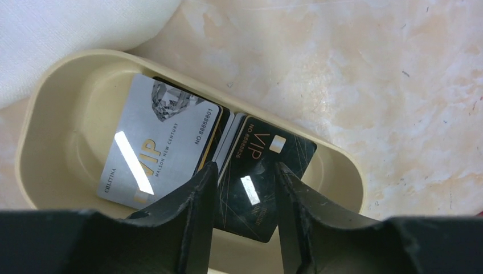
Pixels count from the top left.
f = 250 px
Suppose the picture is shown in a mirror. Does the tan oval dish at (76, 104) then appear on the right?
=> yes
Swinging the camera right or left: which one points it more away from the tan oval dish at (76, 104)?
=> right
